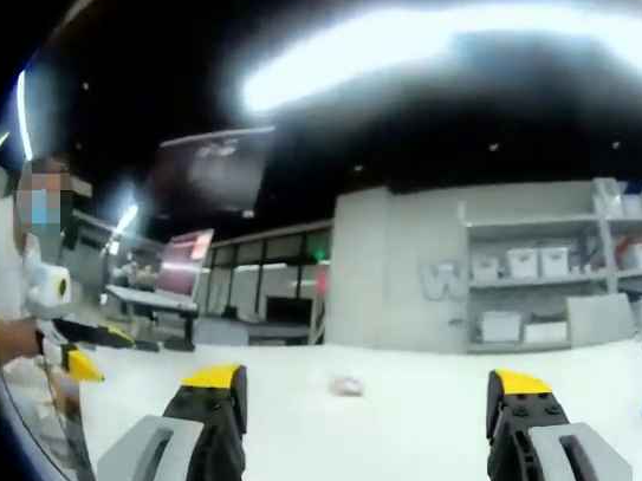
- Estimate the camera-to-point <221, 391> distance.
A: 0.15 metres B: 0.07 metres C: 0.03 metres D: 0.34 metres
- B
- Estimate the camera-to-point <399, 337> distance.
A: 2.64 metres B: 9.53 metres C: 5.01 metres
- A
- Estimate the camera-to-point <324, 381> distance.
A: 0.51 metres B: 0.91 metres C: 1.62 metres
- A
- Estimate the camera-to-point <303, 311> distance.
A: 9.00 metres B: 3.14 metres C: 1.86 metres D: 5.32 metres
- B
